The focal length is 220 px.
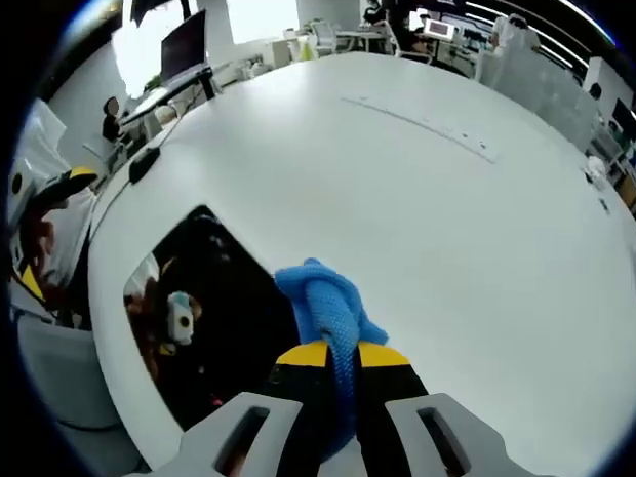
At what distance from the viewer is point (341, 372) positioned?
8.5 centimetres

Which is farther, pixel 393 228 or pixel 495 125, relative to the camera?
pixel 495 125

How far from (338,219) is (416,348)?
12.5cm

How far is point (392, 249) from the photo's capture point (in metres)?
0.167

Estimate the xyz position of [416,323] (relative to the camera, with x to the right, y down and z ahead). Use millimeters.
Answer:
(69, 60, 133)

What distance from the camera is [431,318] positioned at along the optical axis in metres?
0.133

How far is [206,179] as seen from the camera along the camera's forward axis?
262mm

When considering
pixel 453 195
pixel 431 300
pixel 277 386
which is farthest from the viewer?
pixel 453 195

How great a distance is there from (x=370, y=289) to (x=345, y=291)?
42mm

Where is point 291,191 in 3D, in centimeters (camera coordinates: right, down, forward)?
(-2.7, -4.9, 21.9)

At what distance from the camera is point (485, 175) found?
20.0 centimetres

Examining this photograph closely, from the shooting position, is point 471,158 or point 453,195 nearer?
point 453,195

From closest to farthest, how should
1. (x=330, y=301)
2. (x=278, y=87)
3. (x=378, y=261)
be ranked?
(x=330, y=301) < (x=378, y=261) < (x=278, y=87)

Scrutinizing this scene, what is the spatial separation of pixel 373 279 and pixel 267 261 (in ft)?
0.288

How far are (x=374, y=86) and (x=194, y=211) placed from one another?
0.426m

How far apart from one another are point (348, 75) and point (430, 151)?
0.384 metres

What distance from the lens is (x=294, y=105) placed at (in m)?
0.350

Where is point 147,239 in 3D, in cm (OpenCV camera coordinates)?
(-22.9, -0.1, 22.3)

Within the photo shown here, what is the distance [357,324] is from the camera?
0.365 ft

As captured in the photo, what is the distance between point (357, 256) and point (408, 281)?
45mm

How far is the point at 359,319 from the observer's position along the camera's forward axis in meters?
0.115

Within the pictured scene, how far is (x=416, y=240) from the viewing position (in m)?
0.169
